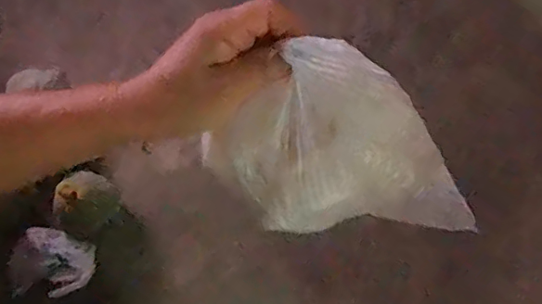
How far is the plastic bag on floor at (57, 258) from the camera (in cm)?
126.8
